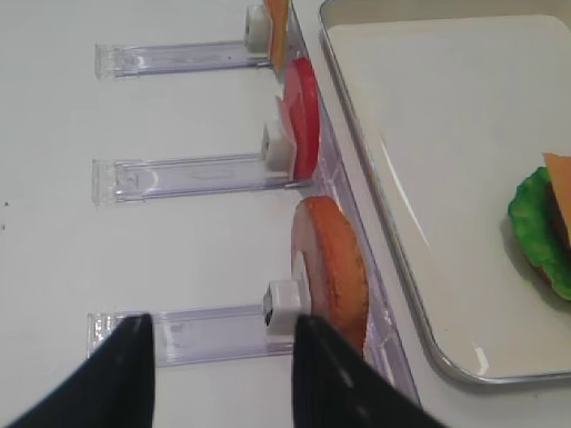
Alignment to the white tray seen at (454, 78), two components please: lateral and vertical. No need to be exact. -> You point straight at the white tray after moving 20 centimetres to the right and 0 centimetres up.
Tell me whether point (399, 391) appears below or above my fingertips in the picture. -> In the picture, point (399, 391) is below the fingertips.
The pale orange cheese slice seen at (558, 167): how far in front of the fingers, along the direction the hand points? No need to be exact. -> Counting only the direction the gripper points, the pale orange cheese slice seen at (558, 167) is ahead of the jaw tips by 23 centimetres.
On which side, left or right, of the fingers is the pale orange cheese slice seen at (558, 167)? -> For alignment with the pale orange cheese slice seen at (558, 167), the direction of travel is right.
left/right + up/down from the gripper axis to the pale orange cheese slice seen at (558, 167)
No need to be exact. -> To line the gripper up with the pale orange cheese slice seen at (558, 167) in its own frame, it should move 22 centimetres to the right and 3 centimetres down.
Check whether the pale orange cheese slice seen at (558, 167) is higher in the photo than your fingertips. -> Yes.
